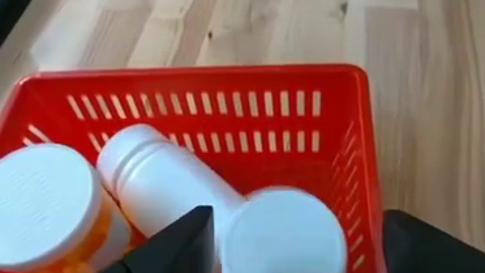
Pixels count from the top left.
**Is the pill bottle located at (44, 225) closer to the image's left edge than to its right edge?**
Yes.

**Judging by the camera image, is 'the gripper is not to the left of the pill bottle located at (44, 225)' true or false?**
True.

